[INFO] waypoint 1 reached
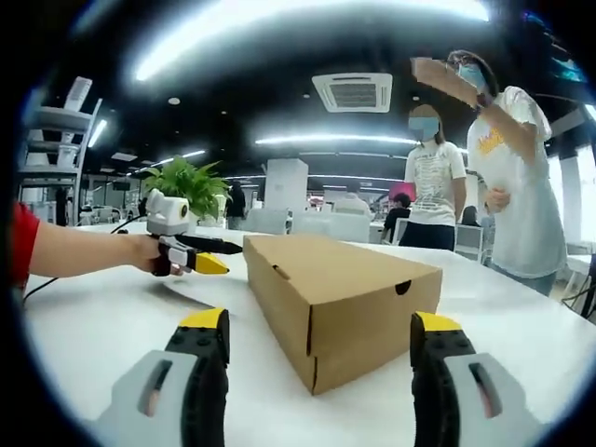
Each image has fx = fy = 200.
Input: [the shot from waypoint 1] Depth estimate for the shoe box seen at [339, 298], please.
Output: about 0.110 meters
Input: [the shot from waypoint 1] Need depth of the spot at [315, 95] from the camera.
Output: about 2.307 meters
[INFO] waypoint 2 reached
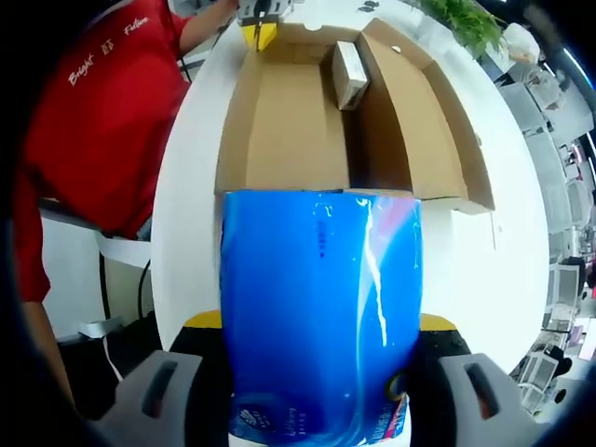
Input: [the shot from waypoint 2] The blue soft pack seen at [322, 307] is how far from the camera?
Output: about 0.063 meters
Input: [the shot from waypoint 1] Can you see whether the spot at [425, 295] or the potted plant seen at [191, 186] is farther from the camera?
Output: the potted plant seen at [191, 186]
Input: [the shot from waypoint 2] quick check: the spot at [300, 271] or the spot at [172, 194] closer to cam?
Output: the spot at [300, 271]
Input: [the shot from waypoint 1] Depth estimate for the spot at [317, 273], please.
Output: about 0.155 meters
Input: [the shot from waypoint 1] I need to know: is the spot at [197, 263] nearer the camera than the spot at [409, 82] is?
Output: yes
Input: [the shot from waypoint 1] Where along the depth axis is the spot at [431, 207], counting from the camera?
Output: about 0.975 meters
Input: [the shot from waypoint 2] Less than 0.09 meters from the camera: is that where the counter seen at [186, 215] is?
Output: no
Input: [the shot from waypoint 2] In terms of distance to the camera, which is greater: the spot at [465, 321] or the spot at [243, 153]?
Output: the spot at [465, 321]
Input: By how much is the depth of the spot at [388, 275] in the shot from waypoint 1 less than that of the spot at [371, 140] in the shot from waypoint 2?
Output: 0.059 meters
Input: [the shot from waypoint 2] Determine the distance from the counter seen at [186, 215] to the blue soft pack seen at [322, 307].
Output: about 0.213 meters
